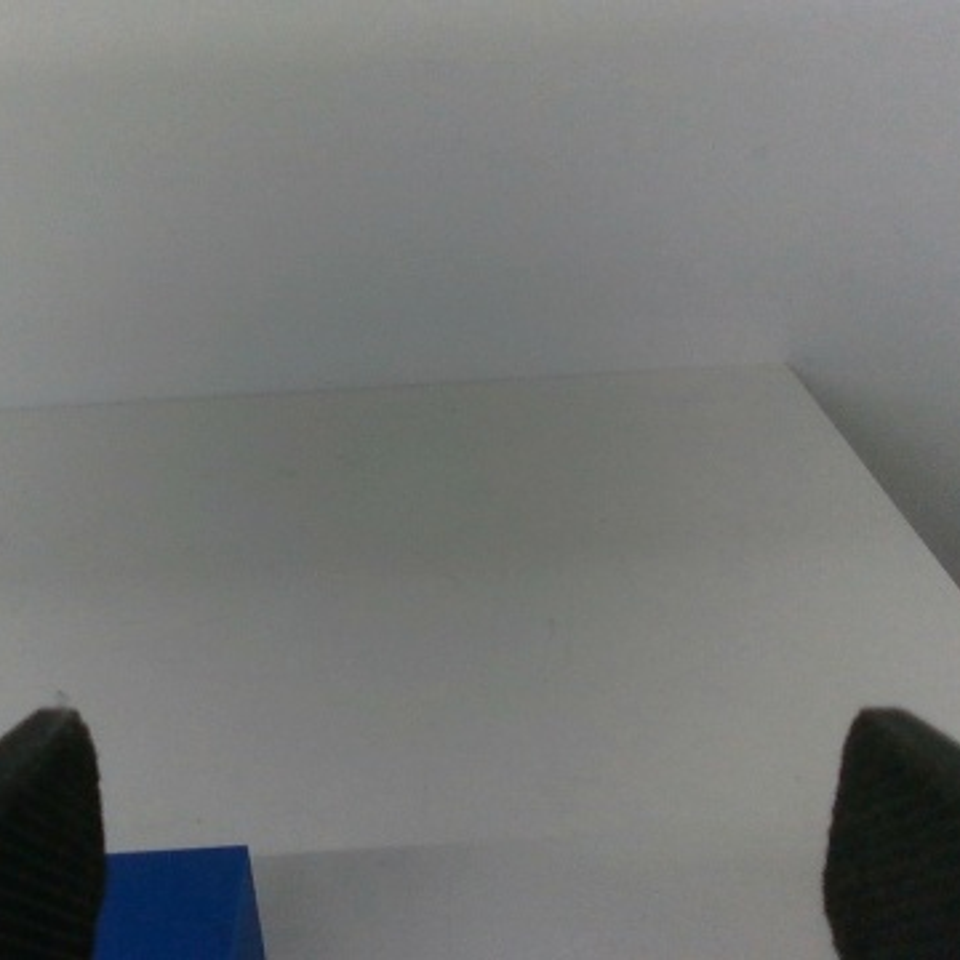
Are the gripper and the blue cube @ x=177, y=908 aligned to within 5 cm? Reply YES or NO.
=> NO
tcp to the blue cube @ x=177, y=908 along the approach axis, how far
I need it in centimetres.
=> 12.3
